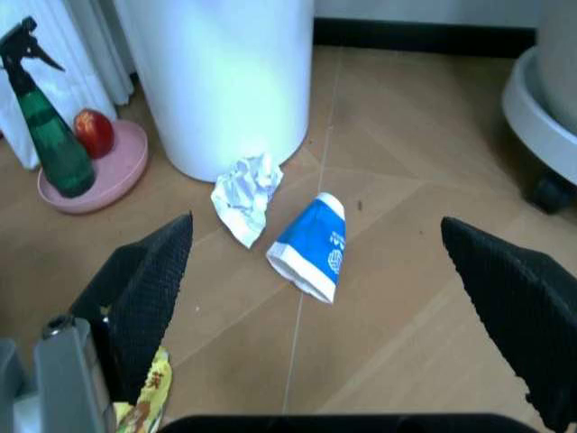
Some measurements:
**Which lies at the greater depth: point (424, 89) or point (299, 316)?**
point (424, 89)

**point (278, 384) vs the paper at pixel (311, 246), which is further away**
paper at pixel (311, 246)

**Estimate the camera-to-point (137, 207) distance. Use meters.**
0.569

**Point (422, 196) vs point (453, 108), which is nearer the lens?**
point (422, 196)

